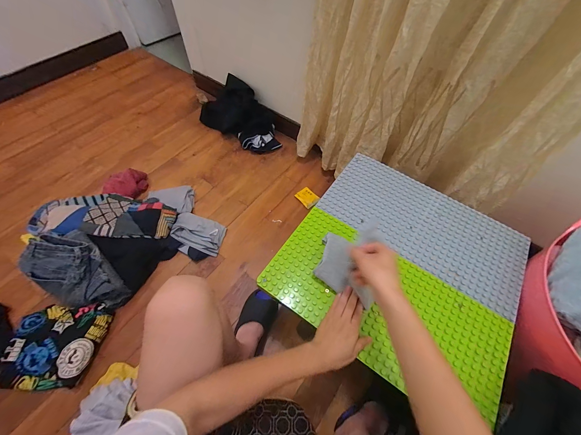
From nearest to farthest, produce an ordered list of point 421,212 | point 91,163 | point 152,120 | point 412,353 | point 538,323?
point 412,353
point 538,323
point 421,212
point 91,163
point 152,120

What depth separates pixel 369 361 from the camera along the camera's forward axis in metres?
0.480

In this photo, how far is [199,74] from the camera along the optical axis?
125.7 cm

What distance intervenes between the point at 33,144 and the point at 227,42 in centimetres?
101.1

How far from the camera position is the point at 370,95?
74.3 centimetres

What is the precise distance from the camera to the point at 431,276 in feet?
1.885

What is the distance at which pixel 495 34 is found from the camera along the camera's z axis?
502 mm

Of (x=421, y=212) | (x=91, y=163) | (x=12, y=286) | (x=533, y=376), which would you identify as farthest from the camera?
(x=91, y=163)

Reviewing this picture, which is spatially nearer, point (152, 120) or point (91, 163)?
point (91, 163)

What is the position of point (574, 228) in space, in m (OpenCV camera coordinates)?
(0.657, 0.025, 0.569)

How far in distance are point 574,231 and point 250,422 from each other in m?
0.814

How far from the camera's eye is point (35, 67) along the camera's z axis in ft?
4.099

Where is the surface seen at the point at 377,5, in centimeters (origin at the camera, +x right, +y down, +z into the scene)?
(22.4, -54.4, 63.2)

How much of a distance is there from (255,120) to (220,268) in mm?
719

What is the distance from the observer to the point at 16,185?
3.324ft

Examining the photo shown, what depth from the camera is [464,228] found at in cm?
64.4

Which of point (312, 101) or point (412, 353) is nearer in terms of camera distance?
point (412, 353)

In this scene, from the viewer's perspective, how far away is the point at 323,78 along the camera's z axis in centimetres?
84.2

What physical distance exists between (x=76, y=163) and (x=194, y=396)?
119.7 centimetres

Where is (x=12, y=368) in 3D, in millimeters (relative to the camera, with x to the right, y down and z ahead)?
(-749, 406, 663)

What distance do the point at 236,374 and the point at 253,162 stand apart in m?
0.932

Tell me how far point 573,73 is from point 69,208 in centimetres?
134.0

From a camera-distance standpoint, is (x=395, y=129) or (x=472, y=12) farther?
(x=395, y=129)
